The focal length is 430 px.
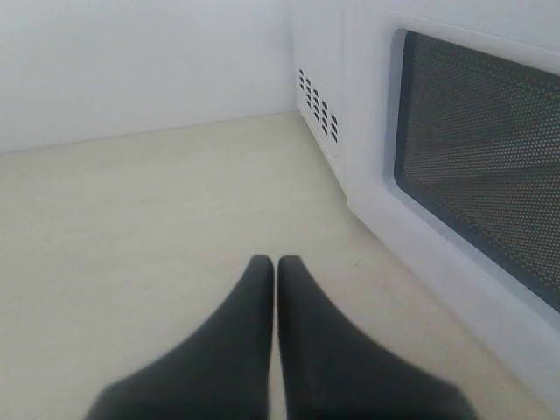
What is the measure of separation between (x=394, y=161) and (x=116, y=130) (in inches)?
17.87

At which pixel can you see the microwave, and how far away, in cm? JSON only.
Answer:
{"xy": [320, 53], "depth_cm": 47.0}

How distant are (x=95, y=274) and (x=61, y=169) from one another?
0.822ft

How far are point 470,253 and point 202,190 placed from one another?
32.0cm

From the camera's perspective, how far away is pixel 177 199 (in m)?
0.505

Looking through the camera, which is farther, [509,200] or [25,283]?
[25,283]

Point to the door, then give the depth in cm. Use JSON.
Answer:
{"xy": [455, 262], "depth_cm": 29.6}

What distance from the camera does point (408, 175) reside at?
0.340 meters

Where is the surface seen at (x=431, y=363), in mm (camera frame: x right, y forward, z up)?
(106, 300, -119)

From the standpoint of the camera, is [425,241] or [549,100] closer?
[549,100]

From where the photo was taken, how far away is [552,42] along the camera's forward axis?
182 mm

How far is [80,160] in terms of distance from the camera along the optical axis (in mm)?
614

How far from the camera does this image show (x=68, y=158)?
620mm

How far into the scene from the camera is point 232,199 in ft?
1.617

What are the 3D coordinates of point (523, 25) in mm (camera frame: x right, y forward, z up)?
(109, 194, 73)

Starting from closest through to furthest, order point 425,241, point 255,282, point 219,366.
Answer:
1. point 219,366
2. point 255,282
3. point 425,241

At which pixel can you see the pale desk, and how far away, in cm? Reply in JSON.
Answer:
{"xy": [132, 262], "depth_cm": 41.6}

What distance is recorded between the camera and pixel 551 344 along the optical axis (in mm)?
233

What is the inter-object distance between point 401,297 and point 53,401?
26.7 cm

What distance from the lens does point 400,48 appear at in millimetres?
309
